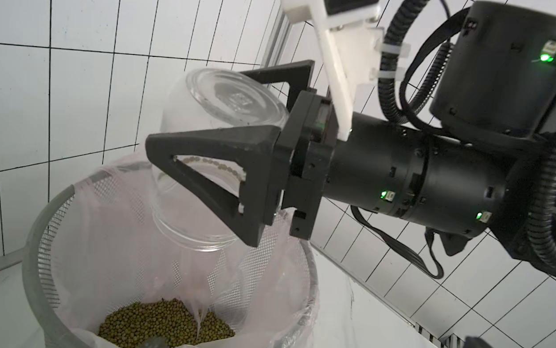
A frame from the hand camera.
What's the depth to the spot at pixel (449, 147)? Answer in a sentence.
Seen from the camera, the spot at pixel (449, 147) lies at a depth of 6.7in.
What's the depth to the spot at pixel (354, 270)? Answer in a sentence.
Seen from the camera, the spot at pixel (354, 270) lies at a depth of 30.9in.
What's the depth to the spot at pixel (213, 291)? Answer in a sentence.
Seen from the camera, the spot at pixel (213, 291) lies at a depth of 16.6in.
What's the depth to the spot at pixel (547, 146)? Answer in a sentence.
Seen from the camera, the spot at pixel (547, 146) lies at a depth of 5.9in.
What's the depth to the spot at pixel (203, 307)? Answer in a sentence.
Seen from the camera, the spot at pixel (203, 307) lies at a depth of 17.3in.
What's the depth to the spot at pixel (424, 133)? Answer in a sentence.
Seen from the camera, the spot at pixel (424, 133) lies at a depth of 7.1in.
